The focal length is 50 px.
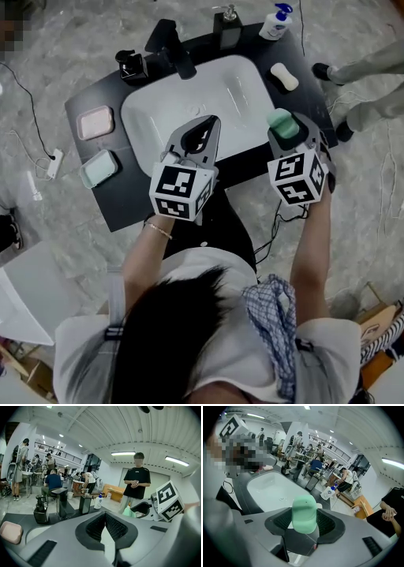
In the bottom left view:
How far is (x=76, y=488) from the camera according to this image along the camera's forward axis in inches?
90.81

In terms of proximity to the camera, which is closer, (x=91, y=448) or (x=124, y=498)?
(x=124, y=498)

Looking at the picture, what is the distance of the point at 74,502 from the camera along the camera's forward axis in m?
1.94

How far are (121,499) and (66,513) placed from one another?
3.50 metres

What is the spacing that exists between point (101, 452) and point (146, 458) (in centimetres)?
267.4

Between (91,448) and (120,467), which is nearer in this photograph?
(91,448)

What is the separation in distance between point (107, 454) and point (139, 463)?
2.76 metres

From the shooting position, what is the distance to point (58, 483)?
1201 mm

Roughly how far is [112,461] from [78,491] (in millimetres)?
3339

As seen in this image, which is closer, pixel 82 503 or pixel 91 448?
pixel 82 503

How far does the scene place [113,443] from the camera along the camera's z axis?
1.83m

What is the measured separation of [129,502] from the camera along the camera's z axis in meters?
0.93

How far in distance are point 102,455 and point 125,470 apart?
80.14 inches

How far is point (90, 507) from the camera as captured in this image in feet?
1.58

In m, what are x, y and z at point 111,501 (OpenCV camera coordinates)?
(0.705, 0.947, 3.188)

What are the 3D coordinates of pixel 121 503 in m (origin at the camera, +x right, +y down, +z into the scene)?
(0.446, 0.355, 1.005)

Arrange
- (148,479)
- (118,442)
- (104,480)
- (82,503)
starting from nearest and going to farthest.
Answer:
1. (82,503)
2. (148,479)
3. (118,442)
4. (104,480)

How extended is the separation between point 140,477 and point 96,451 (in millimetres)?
2820

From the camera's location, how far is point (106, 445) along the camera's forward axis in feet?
6.94

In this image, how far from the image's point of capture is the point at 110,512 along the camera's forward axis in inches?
3.56

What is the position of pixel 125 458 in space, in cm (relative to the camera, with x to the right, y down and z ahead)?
(157.4, -180.2, 283.2)

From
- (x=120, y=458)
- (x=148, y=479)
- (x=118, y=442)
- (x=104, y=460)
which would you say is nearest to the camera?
(x=148, y=479)

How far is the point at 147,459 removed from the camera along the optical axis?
1.94 metres
